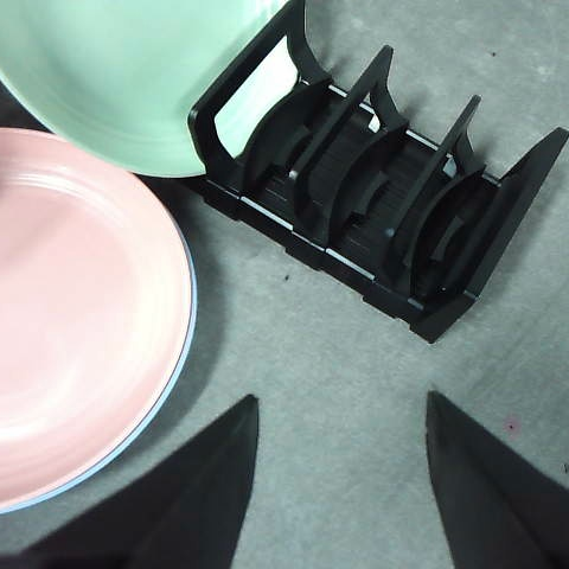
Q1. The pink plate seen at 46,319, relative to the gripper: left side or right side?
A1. Left.

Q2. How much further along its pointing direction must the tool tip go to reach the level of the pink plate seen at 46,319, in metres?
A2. Approx. 0.166 m.

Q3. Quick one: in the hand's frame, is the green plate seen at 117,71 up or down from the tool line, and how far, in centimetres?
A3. 7.4 cm up.

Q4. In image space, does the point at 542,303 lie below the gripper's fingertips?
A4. No.

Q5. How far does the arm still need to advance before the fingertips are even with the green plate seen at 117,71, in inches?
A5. Approx. 8.3 in.

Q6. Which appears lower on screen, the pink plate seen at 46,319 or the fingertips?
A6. The fingertips.

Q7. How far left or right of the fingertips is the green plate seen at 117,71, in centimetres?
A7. 12.2 cm to the left.

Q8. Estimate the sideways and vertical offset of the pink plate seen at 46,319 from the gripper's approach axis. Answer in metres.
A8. 0.164 m to the left / 0.054 m down.

